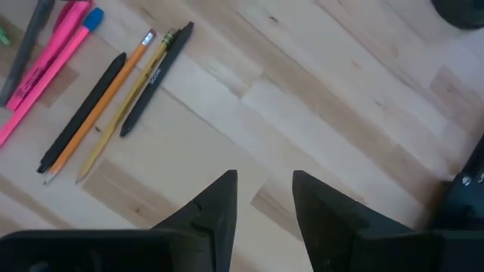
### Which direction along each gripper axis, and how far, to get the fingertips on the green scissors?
left by 246 millimeters / up by 59 millimeters / forward by 162 millimeters

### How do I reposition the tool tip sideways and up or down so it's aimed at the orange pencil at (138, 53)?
left by 122 millimeters / up by 48 millimeters

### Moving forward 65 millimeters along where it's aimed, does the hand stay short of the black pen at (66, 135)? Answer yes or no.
yes

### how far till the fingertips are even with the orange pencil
180 millimeters

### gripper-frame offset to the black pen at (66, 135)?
left by 188 millimeters / down by 28 millimeters / forward by 133 millimeters

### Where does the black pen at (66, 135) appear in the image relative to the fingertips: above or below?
above

